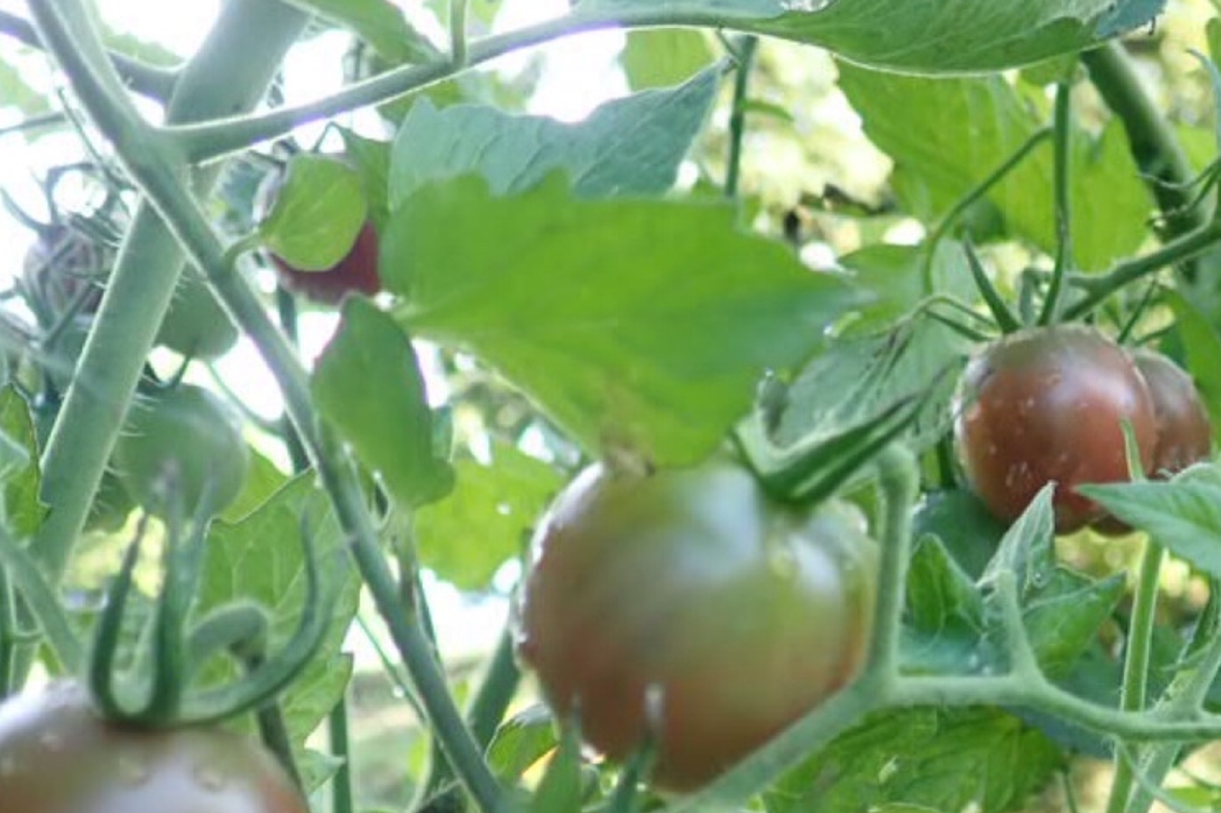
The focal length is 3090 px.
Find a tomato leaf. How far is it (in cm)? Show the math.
Location: (608, 307)
Endpoints: (385, 252), (807, 355)
Size in the image = √((807 - 385)² + (355 - 252)²) = 434 px
Physical size ≈ 4.1 cm
Distance from the camera = focal length · physical size / size in the image = 3090 · 4.1 / 434 = 29.2 cm
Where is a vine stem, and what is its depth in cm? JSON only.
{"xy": [283, 370], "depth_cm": 32.1}
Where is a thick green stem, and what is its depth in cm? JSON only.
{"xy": [145, 240], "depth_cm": 39.2}
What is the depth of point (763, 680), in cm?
30.6
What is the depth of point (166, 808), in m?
0.28
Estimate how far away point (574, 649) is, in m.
0.31
